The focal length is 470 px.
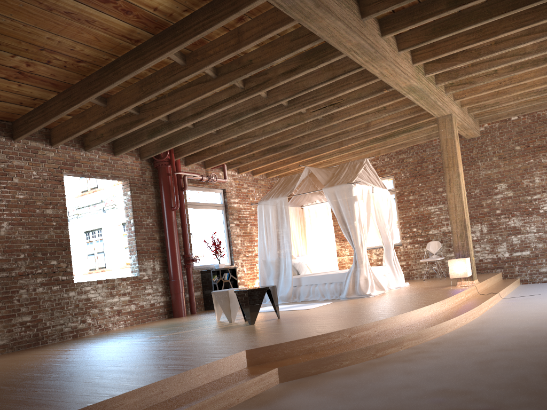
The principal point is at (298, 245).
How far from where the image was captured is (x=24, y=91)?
6.17 meters

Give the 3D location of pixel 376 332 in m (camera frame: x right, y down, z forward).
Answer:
(0.91, 0.99, 5.37)

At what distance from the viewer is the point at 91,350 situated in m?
5.83

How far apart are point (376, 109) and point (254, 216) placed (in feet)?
14.1

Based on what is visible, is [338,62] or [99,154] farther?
[99,154]

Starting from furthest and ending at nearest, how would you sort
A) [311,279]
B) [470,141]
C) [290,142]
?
[470,141], [290,142], [311,279]

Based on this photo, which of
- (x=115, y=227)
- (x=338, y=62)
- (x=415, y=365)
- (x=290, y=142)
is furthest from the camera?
(x=115, y=227)

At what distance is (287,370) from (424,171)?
836 centimetres

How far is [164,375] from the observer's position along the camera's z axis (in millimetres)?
3811

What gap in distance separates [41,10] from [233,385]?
4.04m

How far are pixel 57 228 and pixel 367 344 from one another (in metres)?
5.35

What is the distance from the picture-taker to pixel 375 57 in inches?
224

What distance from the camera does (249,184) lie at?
11.8 meters

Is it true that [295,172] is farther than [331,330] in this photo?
Yes

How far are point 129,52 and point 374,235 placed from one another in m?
8.11

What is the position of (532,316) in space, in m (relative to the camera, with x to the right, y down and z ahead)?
(3.12, 0.93, 6.23)

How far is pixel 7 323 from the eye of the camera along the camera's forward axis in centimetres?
668

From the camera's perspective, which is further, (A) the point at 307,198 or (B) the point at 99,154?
(A) the point at 307,198

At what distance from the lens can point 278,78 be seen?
6.59 metres

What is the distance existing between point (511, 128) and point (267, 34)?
7.25m

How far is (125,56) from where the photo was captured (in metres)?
5.64

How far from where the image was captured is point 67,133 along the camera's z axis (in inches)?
288

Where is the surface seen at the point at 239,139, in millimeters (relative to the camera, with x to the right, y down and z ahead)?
(-1143, -2079, 9223)
